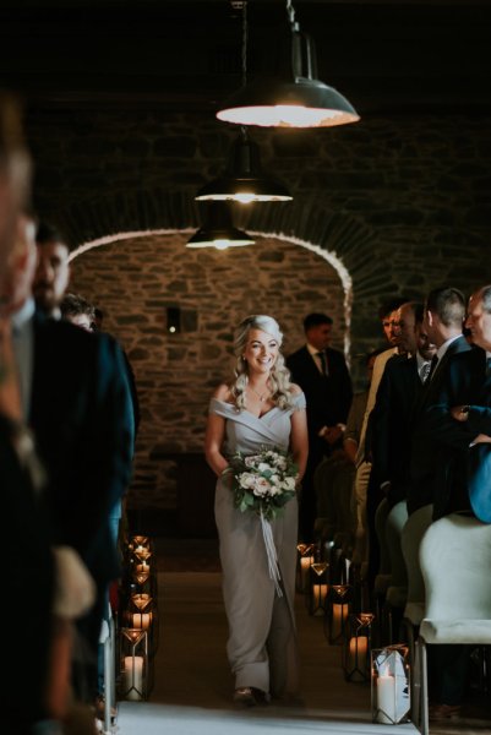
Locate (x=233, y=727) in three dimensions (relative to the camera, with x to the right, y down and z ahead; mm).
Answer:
(-48, 1419, 5453)

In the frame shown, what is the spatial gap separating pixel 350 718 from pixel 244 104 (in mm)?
2509

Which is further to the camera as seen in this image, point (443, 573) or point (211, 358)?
point (211, 358)

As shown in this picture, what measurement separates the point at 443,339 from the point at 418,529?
35.8 inches

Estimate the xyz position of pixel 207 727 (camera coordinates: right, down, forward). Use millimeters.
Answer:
(-150, 1424, 5473)

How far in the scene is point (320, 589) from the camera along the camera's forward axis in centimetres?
829

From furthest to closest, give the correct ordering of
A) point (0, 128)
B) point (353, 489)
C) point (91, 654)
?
point (353, 489), point (91, 654), point (0, 128)

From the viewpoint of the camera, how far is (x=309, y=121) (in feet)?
16.9

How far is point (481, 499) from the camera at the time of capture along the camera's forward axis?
521 cm

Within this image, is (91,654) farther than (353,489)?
No

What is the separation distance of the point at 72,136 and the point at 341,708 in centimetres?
709

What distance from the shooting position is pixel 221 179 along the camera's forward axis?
747 cm

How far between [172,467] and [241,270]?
2402mm

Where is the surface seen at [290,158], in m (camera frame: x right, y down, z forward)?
(0.39, -1.78, 11.77)

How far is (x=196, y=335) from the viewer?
52.1 ft

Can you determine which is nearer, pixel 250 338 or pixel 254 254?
pixel 250 338

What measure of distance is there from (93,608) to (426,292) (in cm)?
930

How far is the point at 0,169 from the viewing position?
1914 millimetres

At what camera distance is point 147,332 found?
1582cm

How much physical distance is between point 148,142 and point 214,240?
2532mm

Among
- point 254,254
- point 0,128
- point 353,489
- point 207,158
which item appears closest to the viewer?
point 0,128

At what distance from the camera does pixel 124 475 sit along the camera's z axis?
9.12 ft

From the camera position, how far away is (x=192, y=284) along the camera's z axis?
15.8 metres
